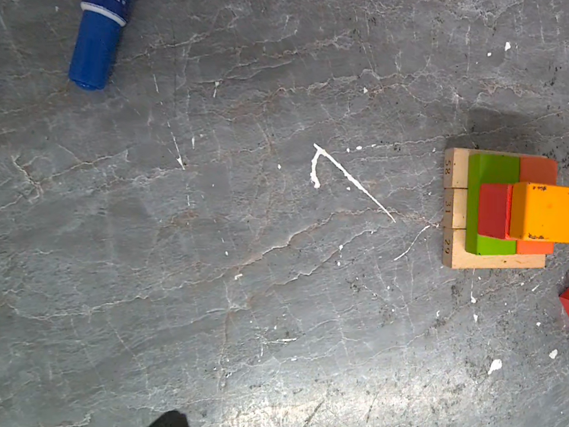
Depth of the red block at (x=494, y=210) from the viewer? 20.9 cm
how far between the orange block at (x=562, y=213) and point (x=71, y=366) 27.3 cm
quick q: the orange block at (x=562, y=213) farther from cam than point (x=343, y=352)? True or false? false
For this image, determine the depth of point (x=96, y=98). 24.1 cm
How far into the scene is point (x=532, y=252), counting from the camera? 23.2 cm
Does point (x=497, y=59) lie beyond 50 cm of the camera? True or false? false
